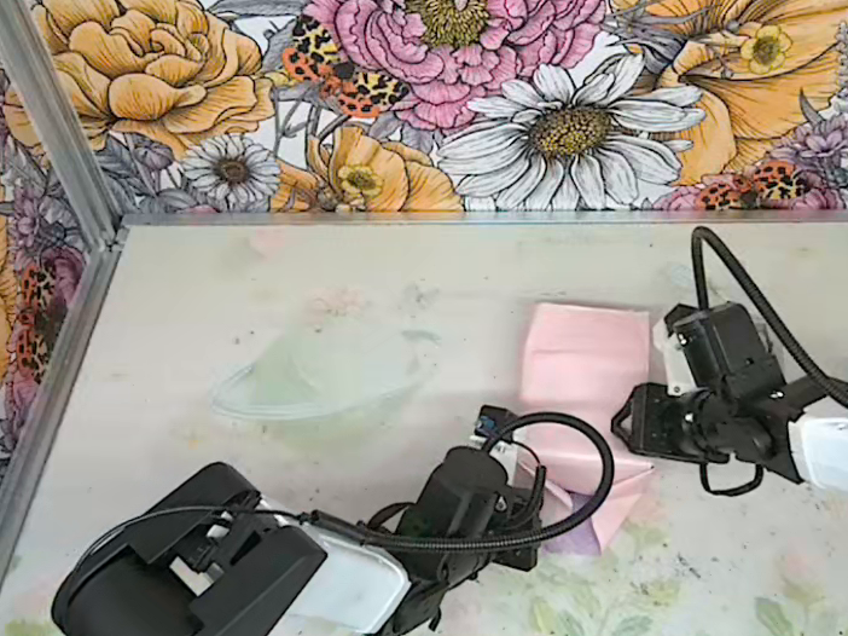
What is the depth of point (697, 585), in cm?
91.6
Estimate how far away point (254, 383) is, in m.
1.077
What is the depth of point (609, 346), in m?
1.021
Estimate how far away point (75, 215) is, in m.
1.226
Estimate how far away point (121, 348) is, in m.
1.117
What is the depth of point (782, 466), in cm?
69.2
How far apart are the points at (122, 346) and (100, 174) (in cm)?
25.7
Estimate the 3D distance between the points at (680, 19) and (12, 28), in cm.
75.8
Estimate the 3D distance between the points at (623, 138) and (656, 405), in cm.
46.2
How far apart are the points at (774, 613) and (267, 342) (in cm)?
65.3
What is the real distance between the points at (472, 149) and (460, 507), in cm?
59.2
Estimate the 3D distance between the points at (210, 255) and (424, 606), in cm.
67.6
